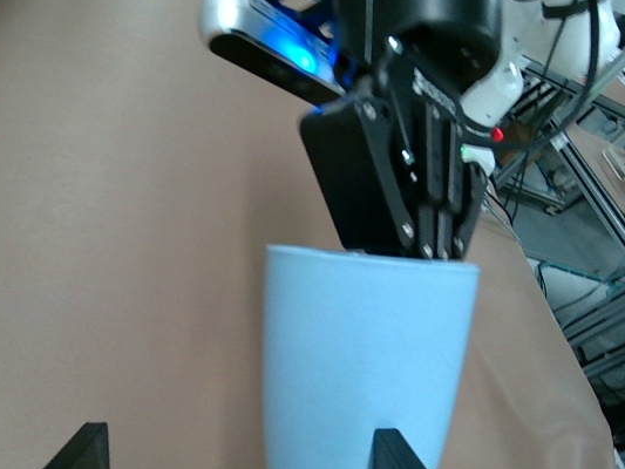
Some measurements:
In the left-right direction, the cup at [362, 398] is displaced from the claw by 4.0 centimetres to the right.
